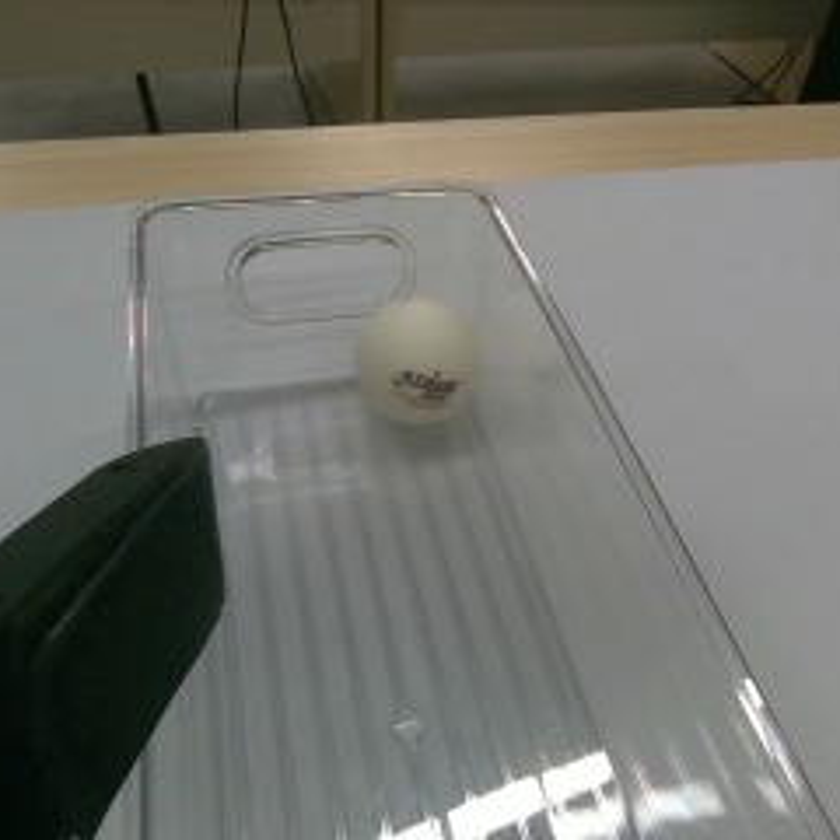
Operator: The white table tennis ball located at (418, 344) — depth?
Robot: Around 22.9 centimeters.
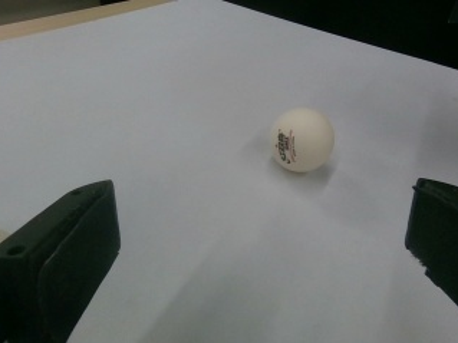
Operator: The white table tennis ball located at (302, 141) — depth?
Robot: Around 17.8 centimeters.
